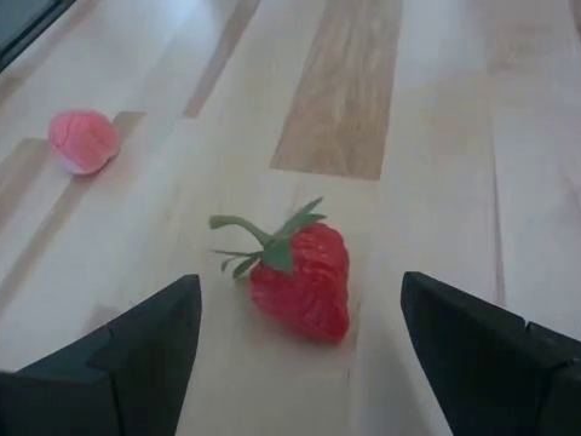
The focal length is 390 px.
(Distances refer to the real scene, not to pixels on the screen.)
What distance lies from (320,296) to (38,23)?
0.925 feet

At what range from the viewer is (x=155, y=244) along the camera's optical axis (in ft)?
0.481

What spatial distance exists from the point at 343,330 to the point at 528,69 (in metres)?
0.163

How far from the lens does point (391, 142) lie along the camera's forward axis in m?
0.172

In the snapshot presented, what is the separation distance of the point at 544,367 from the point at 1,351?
151 millimetres

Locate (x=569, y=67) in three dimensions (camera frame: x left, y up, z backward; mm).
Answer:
(-133, 72, -194)

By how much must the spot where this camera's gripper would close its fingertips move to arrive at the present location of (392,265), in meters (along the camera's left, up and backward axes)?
(-0.031, 0.003, -0.027)

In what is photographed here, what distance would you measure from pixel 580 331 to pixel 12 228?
20.6 centimetres

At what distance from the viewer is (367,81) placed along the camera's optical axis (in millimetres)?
198

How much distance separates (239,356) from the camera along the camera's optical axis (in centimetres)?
12.0

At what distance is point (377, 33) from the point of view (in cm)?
22.3

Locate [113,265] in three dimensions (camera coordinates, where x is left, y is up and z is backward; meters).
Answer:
(0.066, -0.018, -0.142)

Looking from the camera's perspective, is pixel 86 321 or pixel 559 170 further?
pixel 559 170

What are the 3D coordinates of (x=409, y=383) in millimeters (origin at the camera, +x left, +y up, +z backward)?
(-34, -47, -114)

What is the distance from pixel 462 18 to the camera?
0.226m

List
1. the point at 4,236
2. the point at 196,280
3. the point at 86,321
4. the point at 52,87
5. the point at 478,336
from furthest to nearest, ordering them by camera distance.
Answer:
the point at 52,87
the point at 4,236
the point at 86,321
the point at 196,280
the point at 478,336

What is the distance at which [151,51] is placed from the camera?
0.750 feet

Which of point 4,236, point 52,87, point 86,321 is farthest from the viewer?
point 52,87

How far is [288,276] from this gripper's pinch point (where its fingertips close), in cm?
0.5

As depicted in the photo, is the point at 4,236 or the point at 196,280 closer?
the point at 196,280

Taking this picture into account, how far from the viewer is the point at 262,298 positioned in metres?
0.115

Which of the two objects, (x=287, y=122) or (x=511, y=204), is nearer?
(x=511, y=204)

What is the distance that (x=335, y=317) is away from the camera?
0.116 m

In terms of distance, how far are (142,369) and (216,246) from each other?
8.0 centimetres

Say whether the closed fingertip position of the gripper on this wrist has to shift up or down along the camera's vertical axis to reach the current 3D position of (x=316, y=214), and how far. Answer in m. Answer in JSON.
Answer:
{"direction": "up", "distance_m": 0.020}

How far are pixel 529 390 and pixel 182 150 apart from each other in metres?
0.154

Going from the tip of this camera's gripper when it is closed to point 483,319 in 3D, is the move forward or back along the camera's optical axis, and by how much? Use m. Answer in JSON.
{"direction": "back", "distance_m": 0.032}
